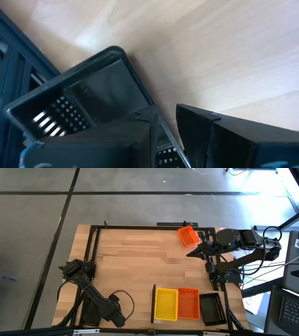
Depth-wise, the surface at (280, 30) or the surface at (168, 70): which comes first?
The surface at (280, 30) is closer to the camera.
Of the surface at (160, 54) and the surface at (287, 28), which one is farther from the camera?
That would be the surface at (160, 54).
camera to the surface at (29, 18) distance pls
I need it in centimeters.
It's roughly 18.5 cm from the lens.
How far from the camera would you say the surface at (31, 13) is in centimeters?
18.1 cm or so.
